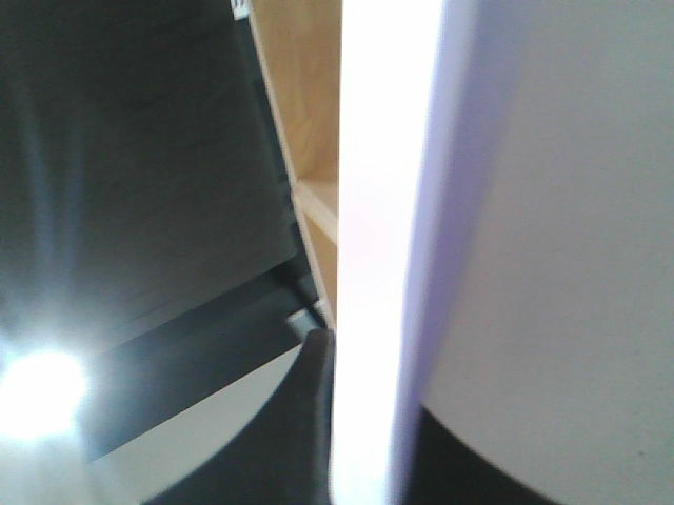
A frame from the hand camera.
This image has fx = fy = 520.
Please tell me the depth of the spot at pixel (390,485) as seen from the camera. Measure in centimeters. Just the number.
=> 6.1
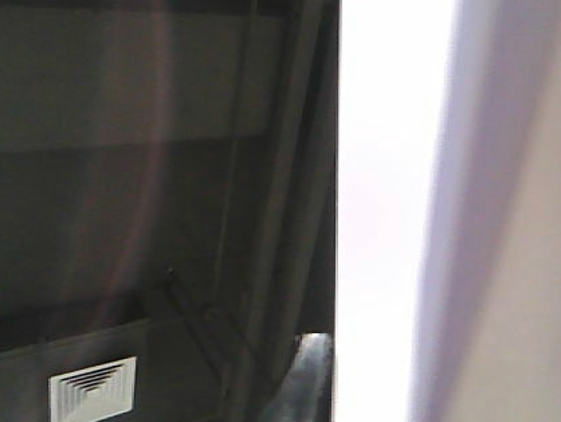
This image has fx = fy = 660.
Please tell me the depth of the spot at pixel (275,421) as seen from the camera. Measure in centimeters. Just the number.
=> 8.6
